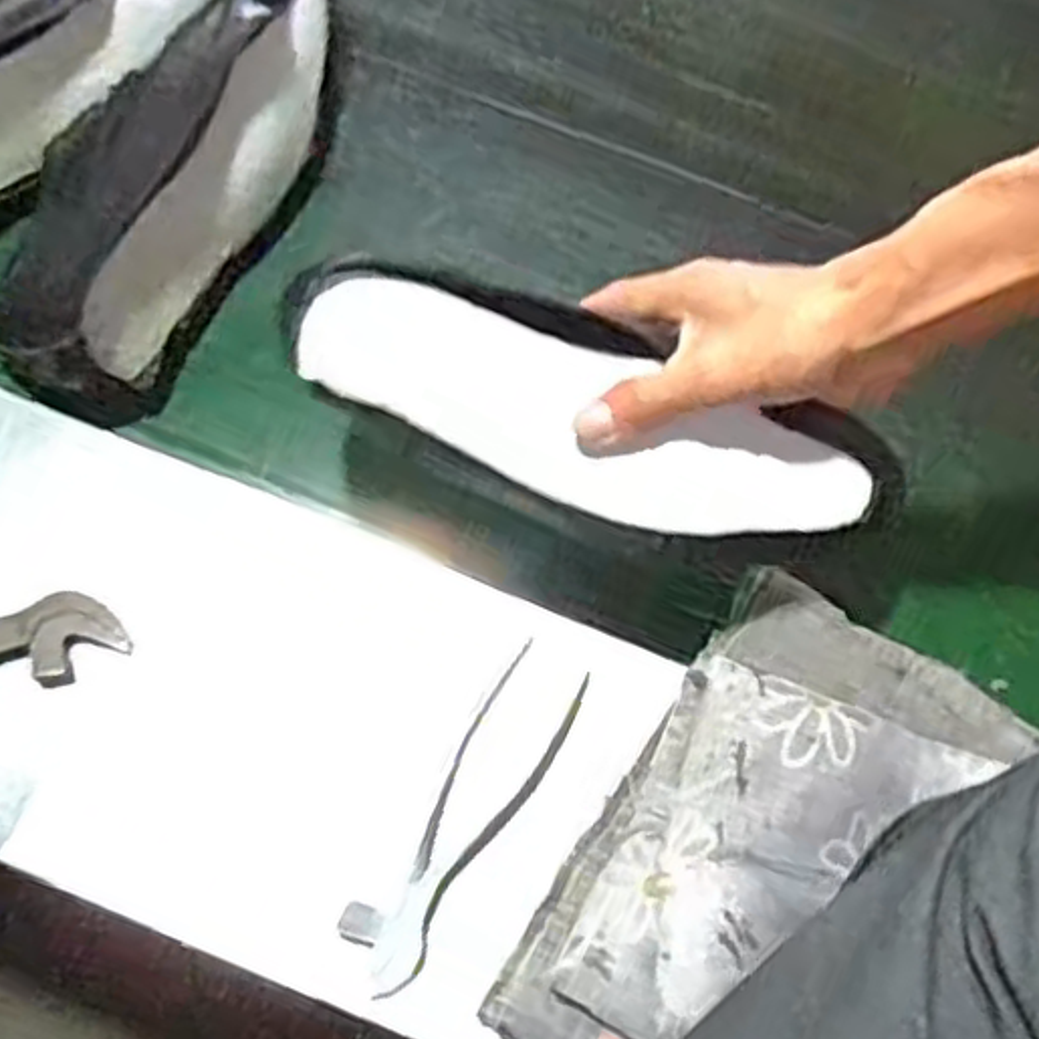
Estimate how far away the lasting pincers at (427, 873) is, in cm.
57.8
